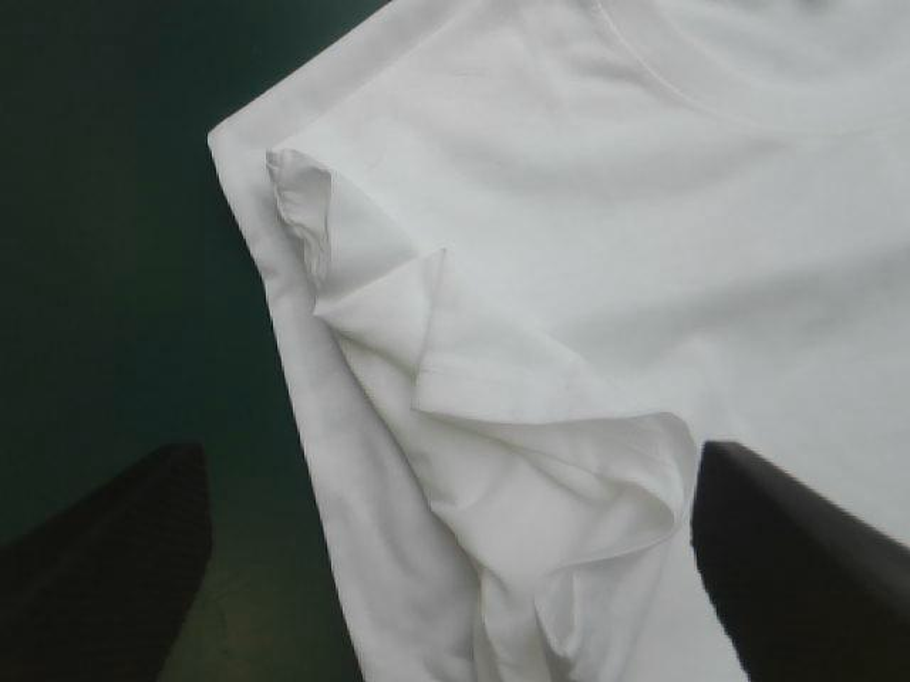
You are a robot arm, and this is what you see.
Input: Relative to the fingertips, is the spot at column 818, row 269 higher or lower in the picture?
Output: higher
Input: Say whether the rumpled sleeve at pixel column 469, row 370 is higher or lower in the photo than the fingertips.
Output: higher
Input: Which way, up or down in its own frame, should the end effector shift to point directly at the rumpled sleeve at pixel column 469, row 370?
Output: down
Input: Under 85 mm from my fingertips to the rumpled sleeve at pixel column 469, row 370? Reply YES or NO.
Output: NO
